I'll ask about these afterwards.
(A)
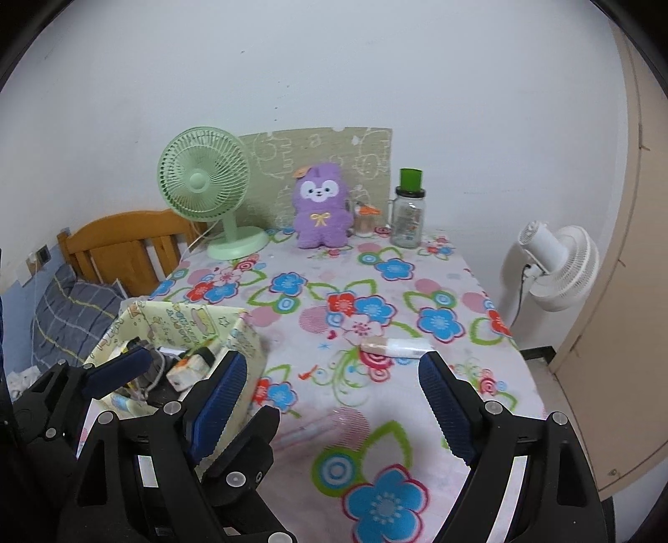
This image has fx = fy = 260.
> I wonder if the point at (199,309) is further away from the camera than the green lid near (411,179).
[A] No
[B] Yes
[A] No
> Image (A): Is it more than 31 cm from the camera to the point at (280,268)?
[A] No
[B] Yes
[B] Yes
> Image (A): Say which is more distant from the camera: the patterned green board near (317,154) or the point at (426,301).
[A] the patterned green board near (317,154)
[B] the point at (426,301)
[A] the patterned green board near (317,154)
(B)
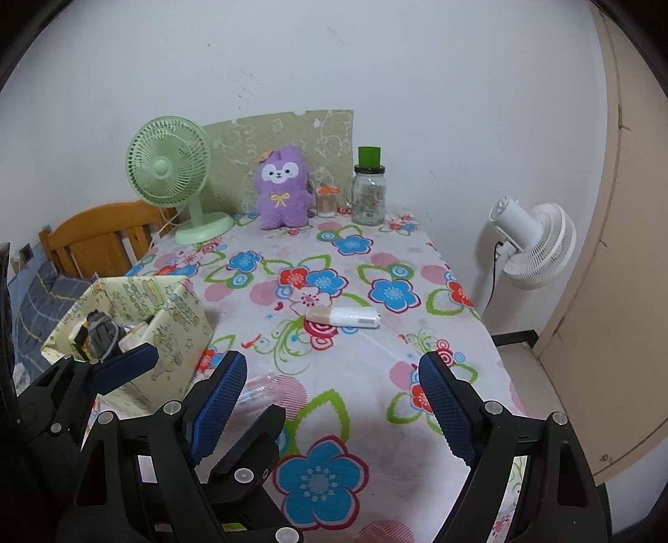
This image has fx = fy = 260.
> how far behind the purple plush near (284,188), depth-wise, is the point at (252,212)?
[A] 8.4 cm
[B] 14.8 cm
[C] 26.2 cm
[B] 14.8 cm
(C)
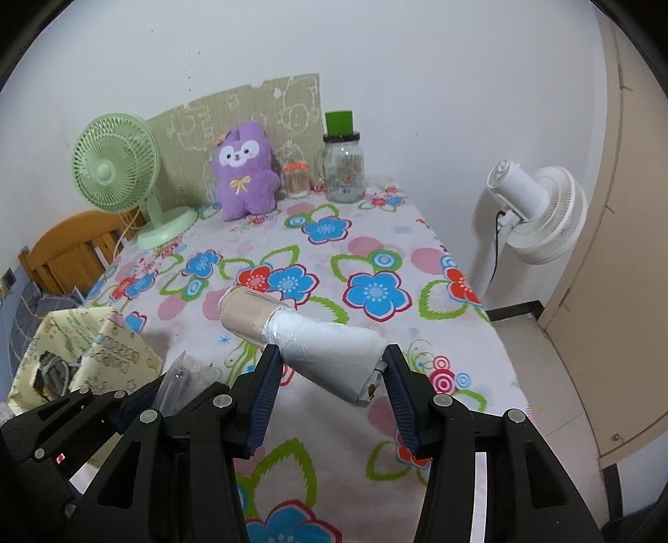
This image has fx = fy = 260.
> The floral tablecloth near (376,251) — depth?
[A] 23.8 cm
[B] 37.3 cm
[B] 37.3 cm
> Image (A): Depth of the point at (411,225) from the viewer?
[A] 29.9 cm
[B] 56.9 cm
[B] 56.9 cm
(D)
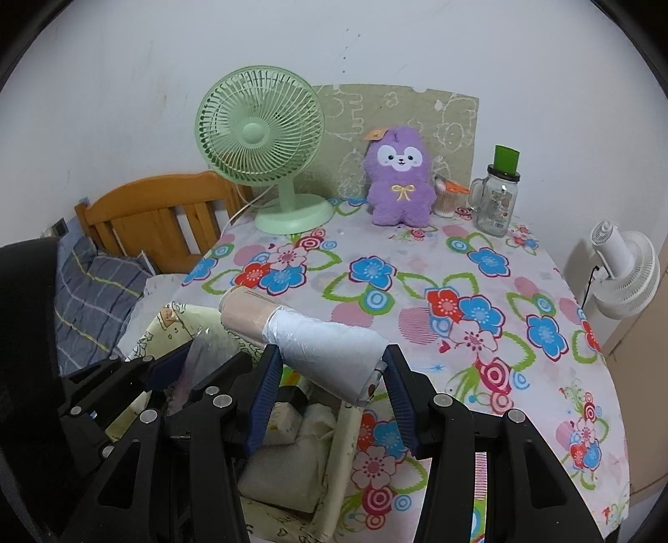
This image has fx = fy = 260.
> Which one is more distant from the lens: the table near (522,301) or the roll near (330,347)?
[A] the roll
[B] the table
[B] the table
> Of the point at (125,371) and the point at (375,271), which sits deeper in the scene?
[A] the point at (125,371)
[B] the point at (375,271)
[B] the point at (375,271)
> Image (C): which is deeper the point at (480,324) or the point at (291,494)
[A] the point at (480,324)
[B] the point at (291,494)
[A] the point at (480,324)
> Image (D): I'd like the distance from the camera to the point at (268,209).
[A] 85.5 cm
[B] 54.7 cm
[B] 54.7 cm
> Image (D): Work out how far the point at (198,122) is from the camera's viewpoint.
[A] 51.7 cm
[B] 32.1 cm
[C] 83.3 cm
[B] 32.1 cm
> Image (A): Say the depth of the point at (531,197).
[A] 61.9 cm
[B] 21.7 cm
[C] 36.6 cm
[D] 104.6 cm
[A] 61.9 cm
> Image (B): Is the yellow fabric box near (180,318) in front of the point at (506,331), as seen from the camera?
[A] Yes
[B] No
[A] Yes
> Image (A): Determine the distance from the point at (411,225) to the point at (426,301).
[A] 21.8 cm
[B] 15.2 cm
[A] 21.8 cm
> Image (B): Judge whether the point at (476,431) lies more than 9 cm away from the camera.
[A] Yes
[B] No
[B] No
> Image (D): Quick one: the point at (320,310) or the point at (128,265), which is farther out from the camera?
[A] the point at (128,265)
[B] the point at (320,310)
[A] the point at (128,265)
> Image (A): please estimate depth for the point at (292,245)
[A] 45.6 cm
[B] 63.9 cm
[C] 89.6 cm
[B] 63.9 cm
